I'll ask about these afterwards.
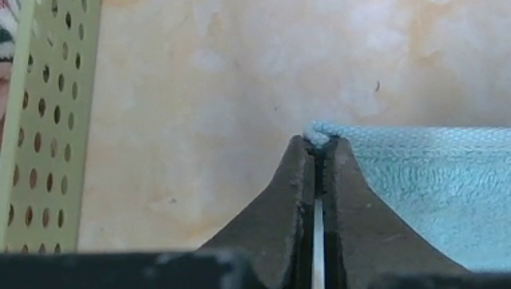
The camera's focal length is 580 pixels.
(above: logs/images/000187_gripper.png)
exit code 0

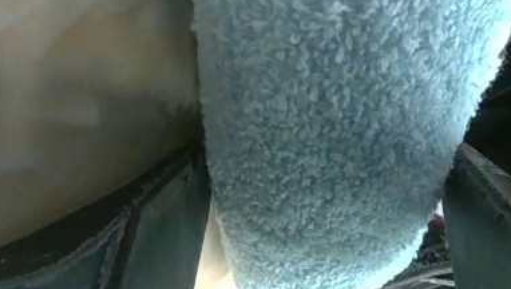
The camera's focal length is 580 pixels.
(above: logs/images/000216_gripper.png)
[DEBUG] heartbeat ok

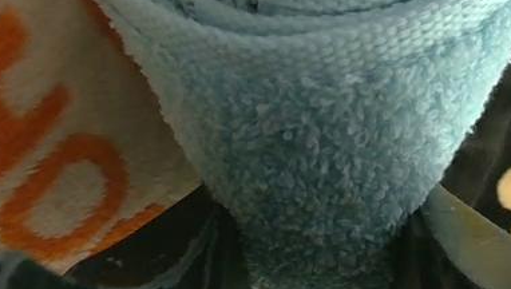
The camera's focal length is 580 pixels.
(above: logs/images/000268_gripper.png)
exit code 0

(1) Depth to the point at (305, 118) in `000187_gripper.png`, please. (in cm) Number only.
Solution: 29.3
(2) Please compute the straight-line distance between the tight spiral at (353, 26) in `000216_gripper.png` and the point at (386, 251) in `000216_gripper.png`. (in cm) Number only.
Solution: 6.9
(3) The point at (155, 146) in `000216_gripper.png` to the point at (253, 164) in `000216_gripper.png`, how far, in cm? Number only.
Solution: 3.4
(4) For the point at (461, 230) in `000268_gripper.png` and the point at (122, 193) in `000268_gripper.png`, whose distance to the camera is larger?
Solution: point at (122, 193) in `000268_gripper.png`
